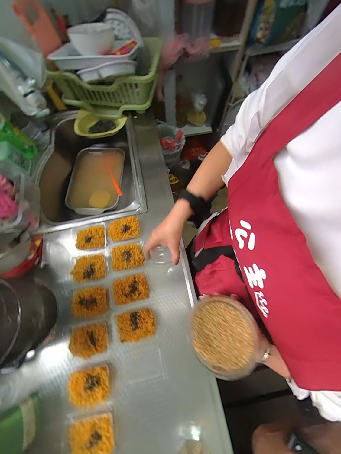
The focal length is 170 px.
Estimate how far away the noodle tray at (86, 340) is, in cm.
44.3
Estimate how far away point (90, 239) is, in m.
0.535
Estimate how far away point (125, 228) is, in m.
0.545
